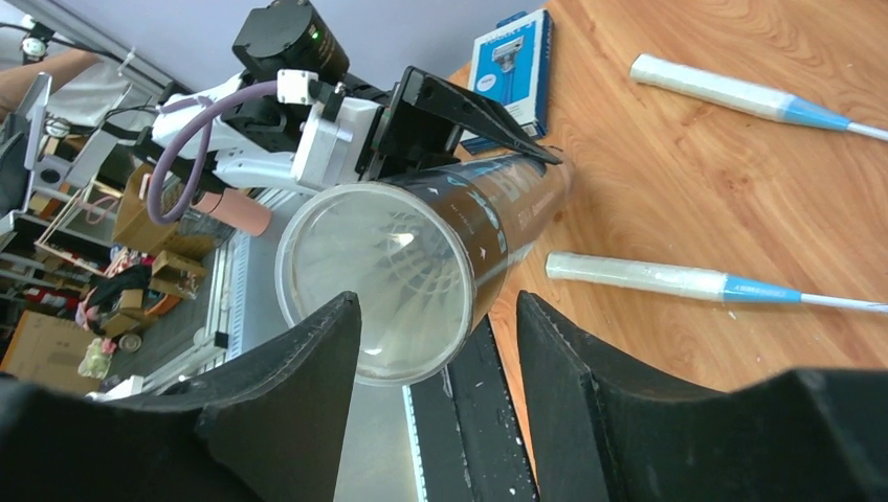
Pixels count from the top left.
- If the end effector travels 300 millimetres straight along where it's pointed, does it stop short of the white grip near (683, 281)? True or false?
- False
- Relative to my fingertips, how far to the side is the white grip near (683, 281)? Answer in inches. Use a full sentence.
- The horizontal offset in the image from the tool tip to the white grip near (683, 281) is 8.3 inches to the right.
